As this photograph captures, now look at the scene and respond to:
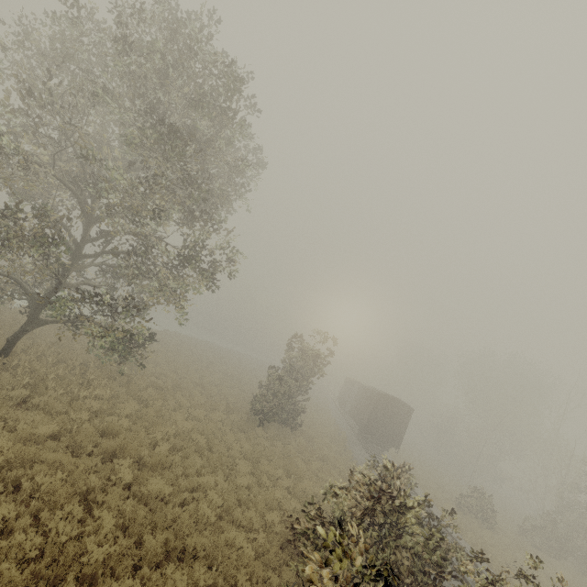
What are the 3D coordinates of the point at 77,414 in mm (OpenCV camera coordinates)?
(-7382, 4122, 10031)

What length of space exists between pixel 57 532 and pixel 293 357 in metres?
15.8

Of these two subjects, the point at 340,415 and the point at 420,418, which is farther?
the point at 420,418

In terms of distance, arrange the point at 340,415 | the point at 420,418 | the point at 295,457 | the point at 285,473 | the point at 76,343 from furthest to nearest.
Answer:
the point at 420,418, the point at 340,415, the point at 76,343, the point at 295,457, the point at 285,473

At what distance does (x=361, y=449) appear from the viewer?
2423cm

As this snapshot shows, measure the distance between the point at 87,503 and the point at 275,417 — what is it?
1211cm

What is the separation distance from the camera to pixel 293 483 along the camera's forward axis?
43.0 ft

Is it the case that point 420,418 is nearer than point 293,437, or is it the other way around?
point 293,437

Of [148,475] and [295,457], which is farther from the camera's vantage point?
[295,457]

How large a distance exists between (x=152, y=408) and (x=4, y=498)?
23.7 ft

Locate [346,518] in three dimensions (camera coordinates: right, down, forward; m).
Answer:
(1.32, 5.63, 7.34)

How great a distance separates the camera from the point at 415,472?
26828 mm

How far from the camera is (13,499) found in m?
6.39

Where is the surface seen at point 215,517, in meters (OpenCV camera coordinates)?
(-2.09, 6.05, 7.92)

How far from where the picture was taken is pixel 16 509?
6.05 metres

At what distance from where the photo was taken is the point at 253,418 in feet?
65.2

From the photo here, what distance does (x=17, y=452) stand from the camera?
6883 millimetres

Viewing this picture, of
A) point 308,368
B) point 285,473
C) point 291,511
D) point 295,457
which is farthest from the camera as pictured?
point 308,368

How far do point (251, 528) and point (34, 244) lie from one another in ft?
34.9

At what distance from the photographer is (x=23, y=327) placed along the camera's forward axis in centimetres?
1128
